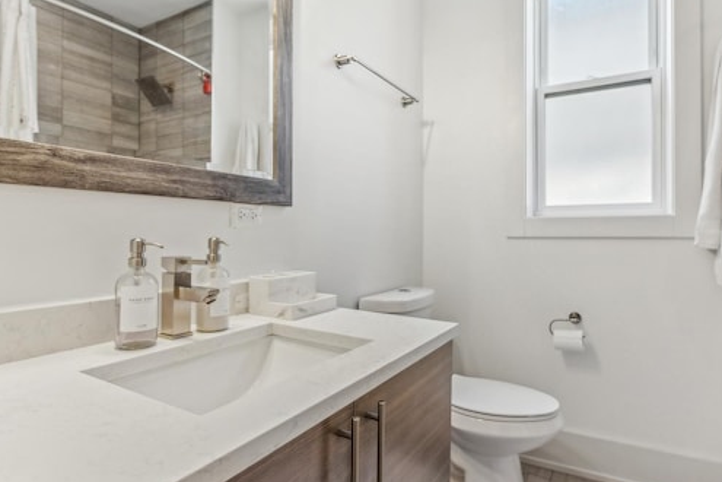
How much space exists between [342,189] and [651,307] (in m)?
1.38

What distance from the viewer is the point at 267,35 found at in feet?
4.41

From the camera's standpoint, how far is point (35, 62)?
0.86 m

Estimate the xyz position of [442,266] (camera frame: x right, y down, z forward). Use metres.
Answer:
(0.44, 0.14, 2.18)

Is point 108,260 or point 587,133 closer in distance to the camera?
point 108,260

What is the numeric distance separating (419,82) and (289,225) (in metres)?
1.26

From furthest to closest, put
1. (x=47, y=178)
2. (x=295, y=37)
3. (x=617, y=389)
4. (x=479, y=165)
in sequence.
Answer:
(x=479, y=165) > (x=617, y=389) > (x=295, y=37) > (x=47, y=178)

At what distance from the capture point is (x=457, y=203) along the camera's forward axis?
2147mm

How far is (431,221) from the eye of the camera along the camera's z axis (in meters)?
2.23

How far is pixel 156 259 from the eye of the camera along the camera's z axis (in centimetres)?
106

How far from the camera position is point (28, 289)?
86cm

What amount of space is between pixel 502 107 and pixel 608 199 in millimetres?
661

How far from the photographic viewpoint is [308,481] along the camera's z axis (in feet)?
2.12

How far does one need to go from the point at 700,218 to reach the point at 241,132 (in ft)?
5.41

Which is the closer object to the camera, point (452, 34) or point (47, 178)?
point (47, 178)

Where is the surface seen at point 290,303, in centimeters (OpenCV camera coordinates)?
(-20, 18, 123)

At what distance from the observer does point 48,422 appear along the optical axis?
1.86ft

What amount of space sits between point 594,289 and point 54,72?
1.95 m

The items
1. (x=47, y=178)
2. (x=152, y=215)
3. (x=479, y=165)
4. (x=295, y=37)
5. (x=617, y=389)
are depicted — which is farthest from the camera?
(x=479, y=165)

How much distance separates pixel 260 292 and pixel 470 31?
1725 millimetres

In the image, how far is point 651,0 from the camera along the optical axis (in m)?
1.81

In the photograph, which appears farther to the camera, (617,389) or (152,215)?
(617,389)

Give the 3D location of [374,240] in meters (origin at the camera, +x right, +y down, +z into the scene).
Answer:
(0.06, 0.00, 1.84)
